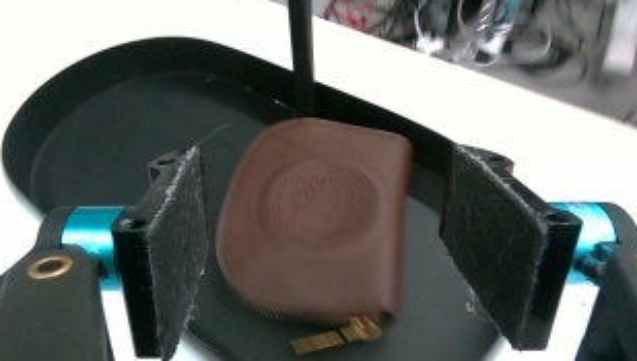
[request] please estimate depth for point column 326, row 64
[reply] 35.0 centimeters
[request] please estimate depth for point column 551, row 91
[reply] 138.3 centimeters
[request] please estimate depth for point column 196, row 324
[reply] 19.5 centimeters
[request] please estimate depth for point column 174, row 81
[reply] 30.9 centimeters
[request] please estimate depth for point column 71, row 227
[reply] 8.2 centimeters
[request] please estimate depth for point column 168, row 67
[reply] 31.7 centimeters
